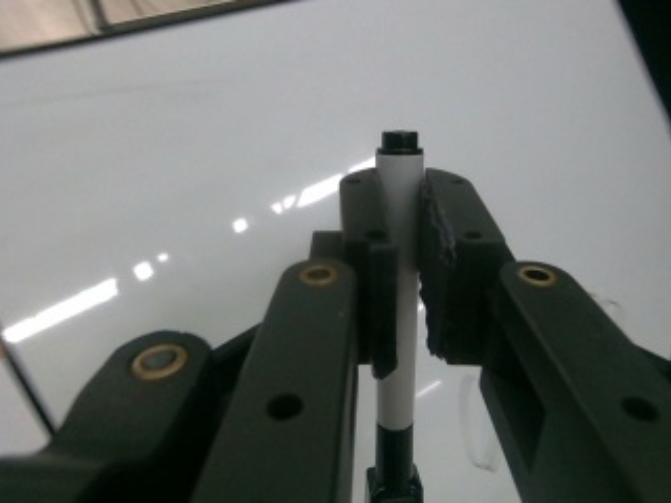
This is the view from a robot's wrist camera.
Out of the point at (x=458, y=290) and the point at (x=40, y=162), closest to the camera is the point at (x=458, y=290).
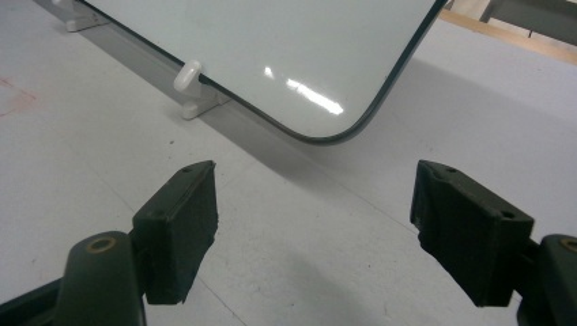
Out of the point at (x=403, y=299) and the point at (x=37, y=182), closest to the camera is the point at (x=403, y=299).
